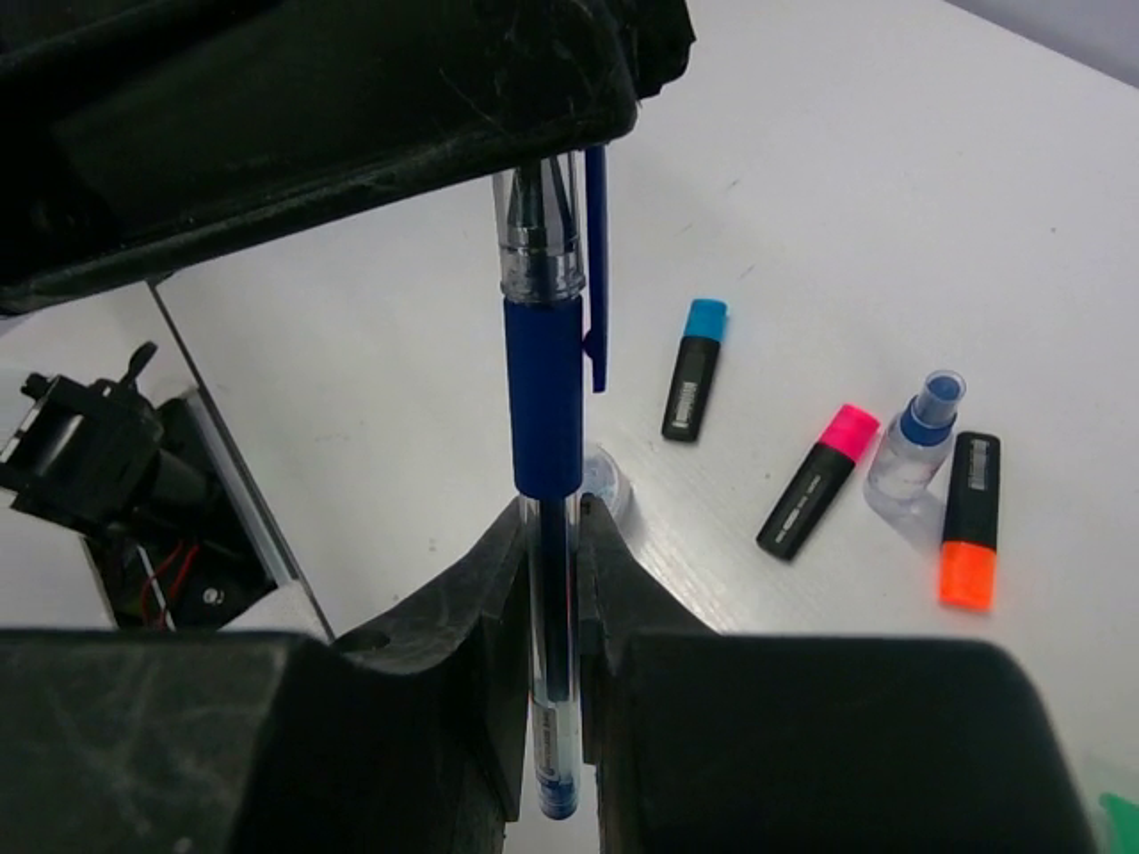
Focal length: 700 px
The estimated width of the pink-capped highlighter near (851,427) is 2.6 cm.
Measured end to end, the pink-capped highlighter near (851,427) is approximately 10.6 cm.
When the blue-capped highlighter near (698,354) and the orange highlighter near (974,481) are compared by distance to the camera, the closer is the orange highlighter.
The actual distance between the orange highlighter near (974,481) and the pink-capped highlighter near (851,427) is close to 7.3 cm.
